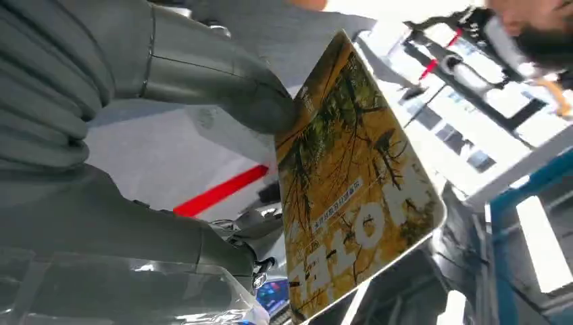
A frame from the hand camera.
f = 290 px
Distance of the surface at 484,89 from the lens (feet)? 5.2
Tell me the distance from the viewpoint to the surface at 267,296. Report lengths in feet. 18.5
